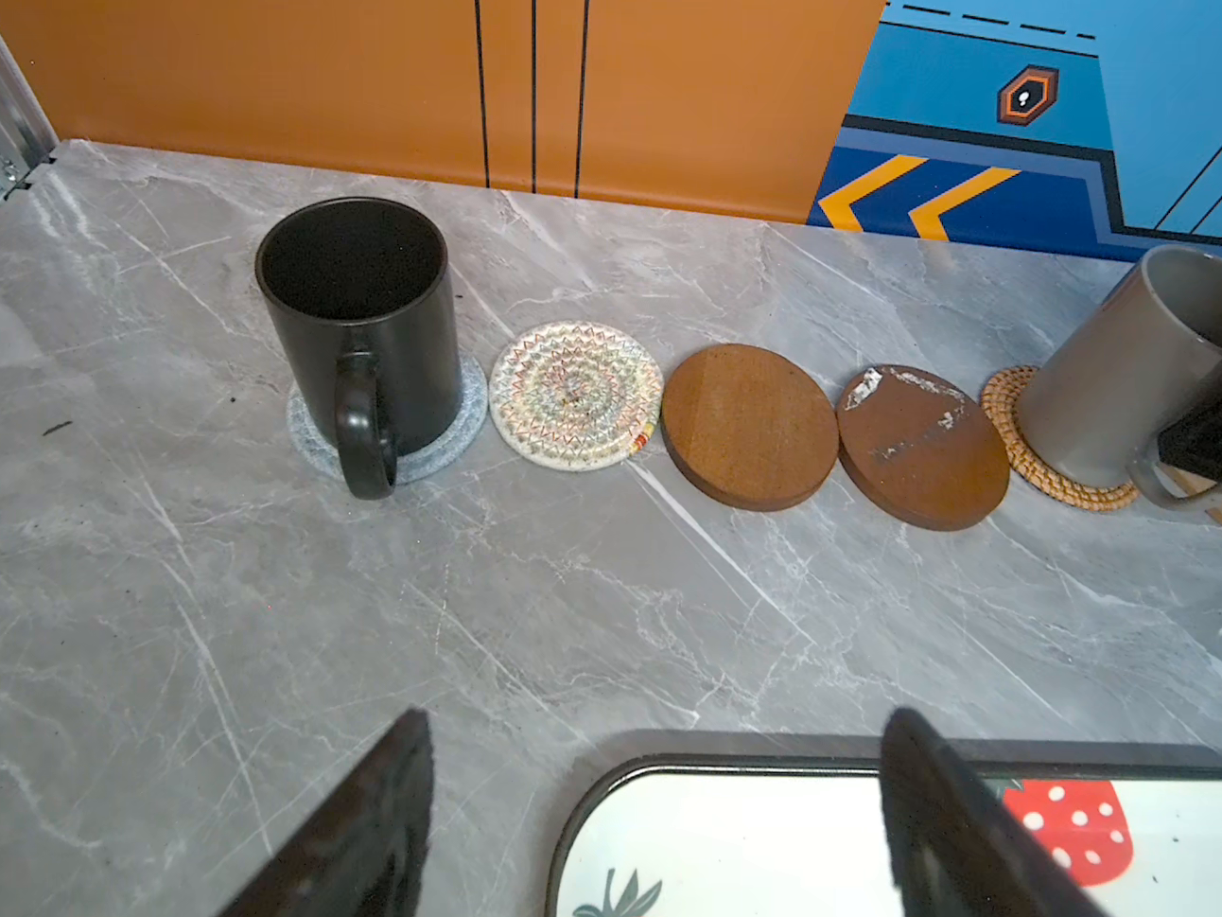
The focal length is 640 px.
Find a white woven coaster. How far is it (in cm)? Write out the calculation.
Location: (574, 396)
Opposite edges: (488, 396), (661, 396)
Span in the image = 661 - 488 = 173 px
Physical span ≈ 10.2 cm
Distance = focal length * physical span / span in the image = 640 * 10.2 / 173 = 37.7 cm
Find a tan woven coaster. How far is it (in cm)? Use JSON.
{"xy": [1042, 458], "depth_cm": 39.5}
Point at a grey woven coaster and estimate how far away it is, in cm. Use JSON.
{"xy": [462, 427], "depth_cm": 35.6}
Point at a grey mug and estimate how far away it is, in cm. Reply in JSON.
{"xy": [1151, 368], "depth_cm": 32.5}
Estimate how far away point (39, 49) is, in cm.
44.1
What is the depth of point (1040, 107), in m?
0.495
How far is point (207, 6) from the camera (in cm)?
42.4
